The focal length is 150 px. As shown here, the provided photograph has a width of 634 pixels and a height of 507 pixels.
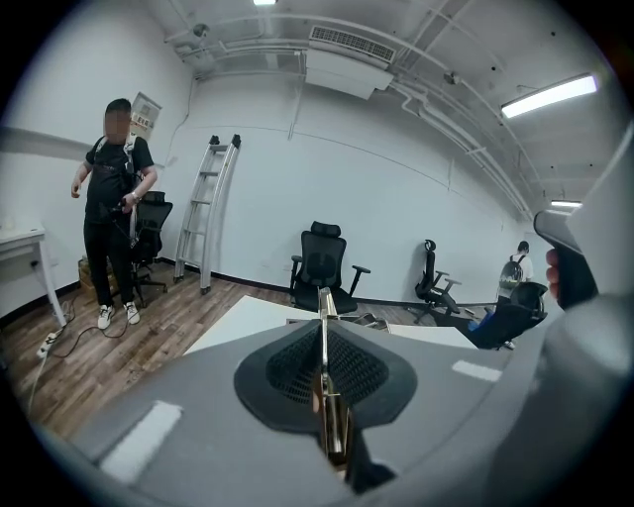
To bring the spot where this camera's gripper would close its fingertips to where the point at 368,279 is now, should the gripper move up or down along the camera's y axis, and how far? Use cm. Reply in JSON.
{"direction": "down", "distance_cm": 127.9}

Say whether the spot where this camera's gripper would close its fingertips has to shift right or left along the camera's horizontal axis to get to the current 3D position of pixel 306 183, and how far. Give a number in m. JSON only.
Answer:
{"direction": "left", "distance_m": 0.881}

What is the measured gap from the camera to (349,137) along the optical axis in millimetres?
6410

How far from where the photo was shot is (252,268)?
7.182 m

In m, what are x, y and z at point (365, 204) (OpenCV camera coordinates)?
(1.990, -2.548, 7.180)

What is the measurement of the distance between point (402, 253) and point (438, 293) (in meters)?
2.867

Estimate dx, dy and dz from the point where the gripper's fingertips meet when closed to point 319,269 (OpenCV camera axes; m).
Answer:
(-0.201, 0.446, 5.035)

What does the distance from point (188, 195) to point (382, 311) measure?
11.703 metres

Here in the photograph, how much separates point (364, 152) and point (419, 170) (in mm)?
3448

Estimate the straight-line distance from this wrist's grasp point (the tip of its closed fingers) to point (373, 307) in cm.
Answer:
830.6

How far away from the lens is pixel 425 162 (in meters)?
7.039

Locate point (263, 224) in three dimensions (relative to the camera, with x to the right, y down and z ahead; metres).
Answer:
(-2.971, -1.492, 6.827)

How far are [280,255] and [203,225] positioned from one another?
14.489 feet

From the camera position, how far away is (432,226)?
25.658ft

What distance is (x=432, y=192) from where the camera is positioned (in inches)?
292.29

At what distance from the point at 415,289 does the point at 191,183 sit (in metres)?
13.823

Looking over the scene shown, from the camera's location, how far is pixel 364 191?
7044 millimetres

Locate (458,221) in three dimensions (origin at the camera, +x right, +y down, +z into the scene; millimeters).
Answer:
(8810, -2268, 7968)

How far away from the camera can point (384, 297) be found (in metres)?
8.341

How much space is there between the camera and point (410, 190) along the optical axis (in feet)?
23.878

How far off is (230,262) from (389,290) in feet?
29.195

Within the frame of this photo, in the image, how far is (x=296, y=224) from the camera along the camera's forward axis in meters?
7.003
